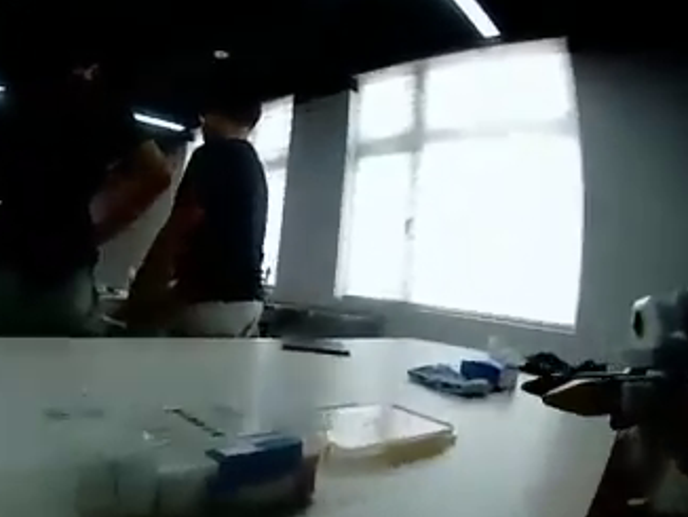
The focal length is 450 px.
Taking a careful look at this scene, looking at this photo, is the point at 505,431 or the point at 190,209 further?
the point at 190,209

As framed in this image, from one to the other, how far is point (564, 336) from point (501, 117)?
1428mm

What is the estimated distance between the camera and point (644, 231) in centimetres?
205.5

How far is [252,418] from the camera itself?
391 mm

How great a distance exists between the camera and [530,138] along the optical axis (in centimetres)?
258.9

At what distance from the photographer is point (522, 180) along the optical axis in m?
2.619

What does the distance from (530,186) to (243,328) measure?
6.451ft

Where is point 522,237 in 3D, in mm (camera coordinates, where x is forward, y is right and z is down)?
(2586, 1097, -154)

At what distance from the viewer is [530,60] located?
102.29 inches

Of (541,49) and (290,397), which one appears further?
(541,49)

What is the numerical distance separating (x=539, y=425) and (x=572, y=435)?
75 millimetres

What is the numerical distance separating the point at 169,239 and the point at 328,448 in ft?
4.006

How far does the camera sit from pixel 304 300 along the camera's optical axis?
3777 millimetres

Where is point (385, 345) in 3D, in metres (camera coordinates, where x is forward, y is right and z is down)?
(1.792, 0.171, 0.347)

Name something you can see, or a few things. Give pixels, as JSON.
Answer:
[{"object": "bright window", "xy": [473, 180]}]

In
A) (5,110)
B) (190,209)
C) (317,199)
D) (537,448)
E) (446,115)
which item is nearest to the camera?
(537,448)

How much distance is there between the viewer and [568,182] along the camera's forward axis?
7.889ft

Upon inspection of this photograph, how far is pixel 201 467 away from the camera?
27.8cm
